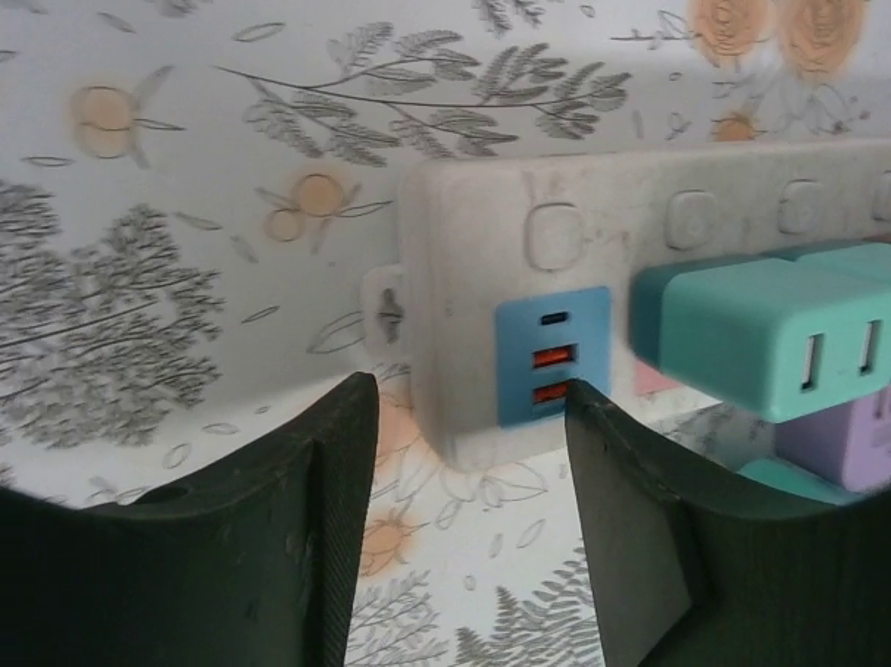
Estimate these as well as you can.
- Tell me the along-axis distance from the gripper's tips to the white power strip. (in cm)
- 1.8 cm.
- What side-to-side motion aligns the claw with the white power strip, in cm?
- Right 0.5 cm.
